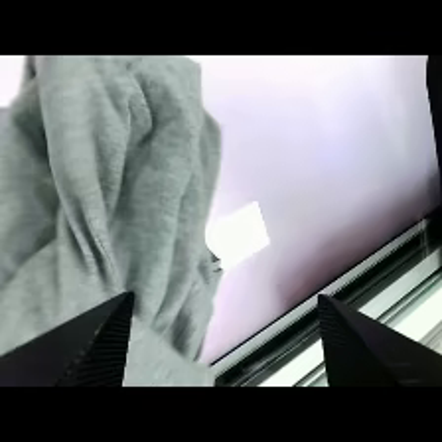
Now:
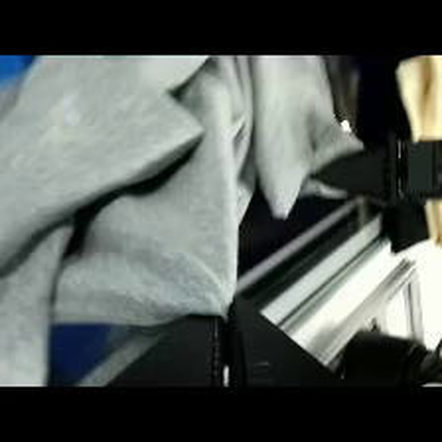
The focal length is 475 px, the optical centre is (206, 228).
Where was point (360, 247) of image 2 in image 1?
[422, 279]
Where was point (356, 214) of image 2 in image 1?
[416, 241]
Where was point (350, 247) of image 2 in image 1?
[407, 281]
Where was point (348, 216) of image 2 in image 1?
[404, 246]
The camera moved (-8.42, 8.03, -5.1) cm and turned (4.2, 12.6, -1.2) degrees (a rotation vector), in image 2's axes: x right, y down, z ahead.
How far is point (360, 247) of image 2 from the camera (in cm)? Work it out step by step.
Match in image 1: (422, 279)
Lens distortion: small
With the camera's turn undone = (422, 279) rotated by (-4.2, -12.6, 1.2) degrees = (306, 313)
Disparity in y = 313 - 247 = 66 px
Pixels from centre = 313 - 228 = 85 px
Depth = (focal length · move down - pixels from centre · move ahead) / disparity = (475 · 8.03 - 85 · (-5.1)) / 66 = (3814.25 - (-433.5)) / 66 = 4247.75 / 66 = 64.4 cm
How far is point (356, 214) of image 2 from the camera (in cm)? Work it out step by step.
Match in image 1: (416, 241)
Lens distortion: small
With the camera's turn undone = (416, 241) rotated by (-4.2, -12.6, 1.2) degrees = (301, 277)
Disparity in y = 277 - 214 = 63 px
Pixels from centre = 277 - 228 = 49 px
Depth = (focal length · move down - pixels from centre · move ahead) / disparity = (475 · 8.03 - 49 · (-5.1)) / 63 = (3814.25 - (-249.9)) / 63 = 4064.15 / 63 = 64.5 cm
